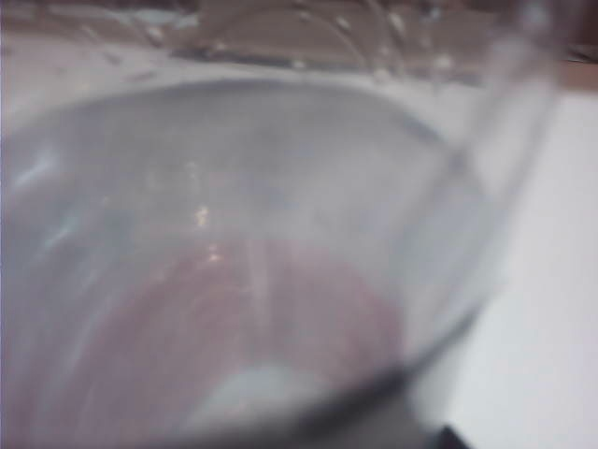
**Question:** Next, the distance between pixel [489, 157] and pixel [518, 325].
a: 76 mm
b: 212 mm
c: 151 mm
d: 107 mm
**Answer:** c: 151 mm

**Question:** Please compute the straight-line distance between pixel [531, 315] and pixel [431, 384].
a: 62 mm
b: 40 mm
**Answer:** a: 62 mm

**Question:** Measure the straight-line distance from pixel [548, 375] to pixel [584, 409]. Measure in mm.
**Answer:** 16 mm

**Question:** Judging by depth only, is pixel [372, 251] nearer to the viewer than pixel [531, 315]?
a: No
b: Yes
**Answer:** a: No

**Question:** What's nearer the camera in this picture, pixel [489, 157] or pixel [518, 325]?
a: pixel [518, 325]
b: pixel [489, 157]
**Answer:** a: pixel [518, 325]

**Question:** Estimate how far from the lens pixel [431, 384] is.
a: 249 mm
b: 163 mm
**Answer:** b: 163 mm

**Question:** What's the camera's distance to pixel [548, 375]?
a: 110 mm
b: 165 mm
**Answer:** b: 165 mm

